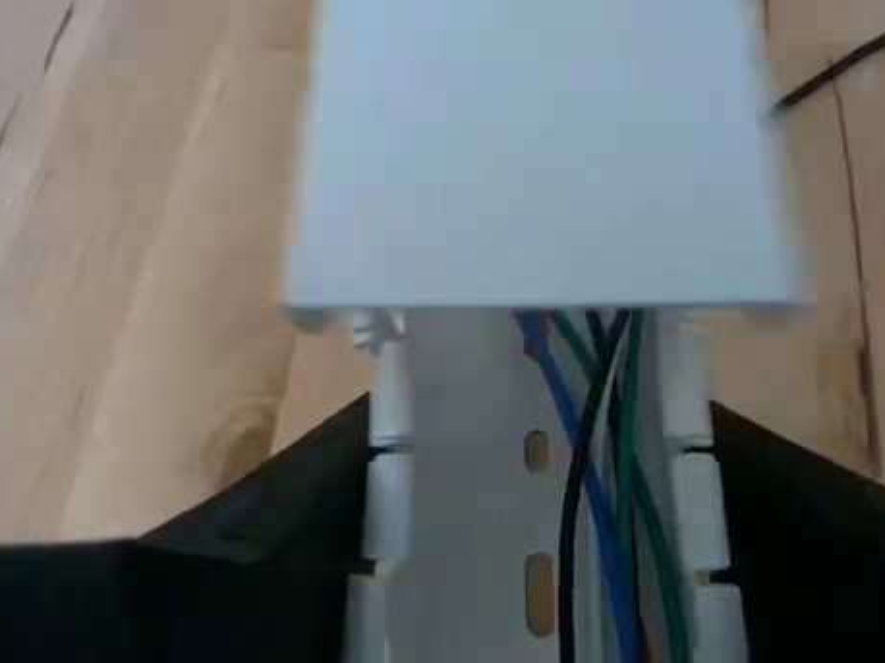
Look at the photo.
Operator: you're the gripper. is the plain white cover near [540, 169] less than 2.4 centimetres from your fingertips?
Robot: No
